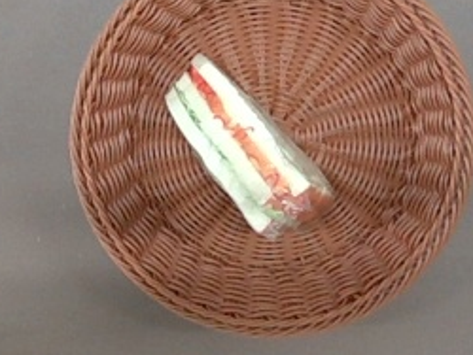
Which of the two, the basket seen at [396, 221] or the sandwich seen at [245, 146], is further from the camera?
the basket
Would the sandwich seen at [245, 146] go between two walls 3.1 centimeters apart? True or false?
false
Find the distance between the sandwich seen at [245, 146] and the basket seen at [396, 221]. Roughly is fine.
6 inches
